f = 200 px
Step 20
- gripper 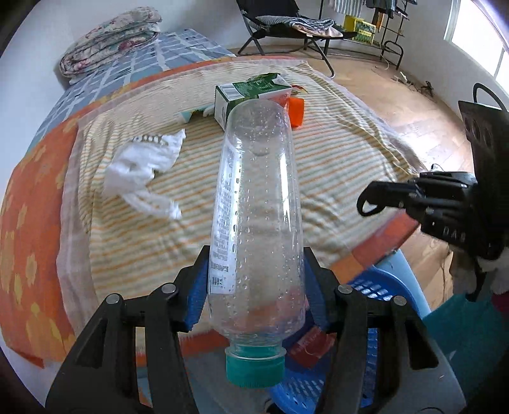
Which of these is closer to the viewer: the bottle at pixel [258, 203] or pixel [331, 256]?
the bottle at pixel [258, 203]
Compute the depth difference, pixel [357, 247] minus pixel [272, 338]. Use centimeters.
12.3 centimetres
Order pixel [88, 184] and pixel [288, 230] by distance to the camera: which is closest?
pixel [288, 230]
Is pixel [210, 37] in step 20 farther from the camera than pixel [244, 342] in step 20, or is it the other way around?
pixel [210, 37] in step 20
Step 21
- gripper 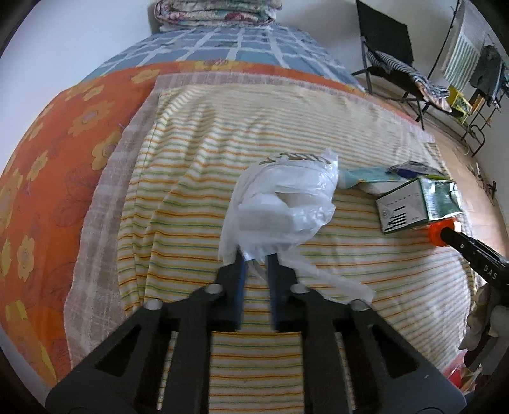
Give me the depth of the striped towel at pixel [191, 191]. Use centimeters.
16.6 centimetres
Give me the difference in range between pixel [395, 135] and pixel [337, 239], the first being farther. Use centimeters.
11.8 centimetres
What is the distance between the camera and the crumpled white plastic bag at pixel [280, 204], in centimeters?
10.6 centimetres
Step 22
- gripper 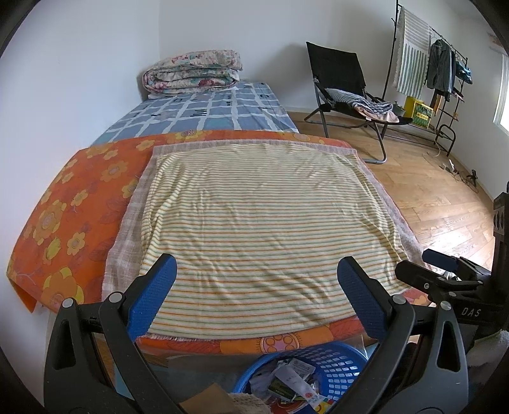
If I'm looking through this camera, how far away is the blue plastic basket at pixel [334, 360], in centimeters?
27.9 centimetres
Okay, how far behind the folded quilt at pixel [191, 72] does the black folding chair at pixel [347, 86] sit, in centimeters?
18.6 centimetres
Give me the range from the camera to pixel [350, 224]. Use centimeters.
37.1 centimetres
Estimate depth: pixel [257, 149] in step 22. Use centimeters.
54.4 centimetres
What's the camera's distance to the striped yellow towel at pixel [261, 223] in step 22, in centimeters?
35.8 centimetres
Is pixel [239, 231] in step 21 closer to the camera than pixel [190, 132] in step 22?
yep
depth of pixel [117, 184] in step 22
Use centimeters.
43.2 centimetres
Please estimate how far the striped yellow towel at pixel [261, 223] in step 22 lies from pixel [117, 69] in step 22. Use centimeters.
126.5 centimetres
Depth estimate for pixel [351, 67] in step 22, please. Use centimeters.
131.1 centimetres
